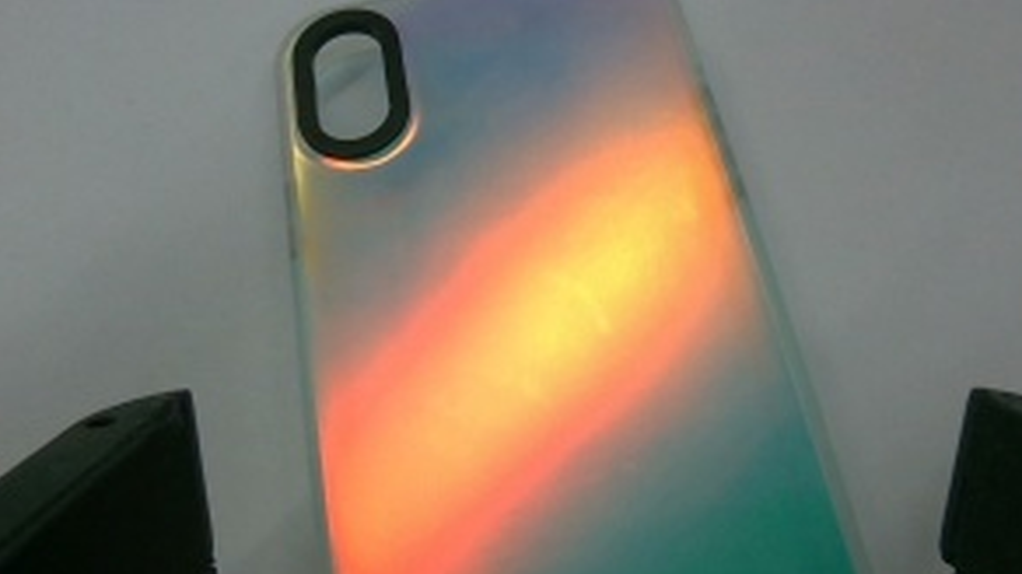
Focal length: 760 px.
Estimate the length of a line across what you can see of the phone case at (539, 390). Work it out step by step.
Real span ≈ 7.9 cm
Opposite edges: (313, 413), (790, 365)
Span in the image = √((790 - 313)² + (413 - 365)²) = 479 px
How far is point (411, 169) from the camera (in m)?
0.142
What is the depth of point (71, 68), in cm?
15.6
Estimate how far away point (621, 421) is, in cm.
12.3
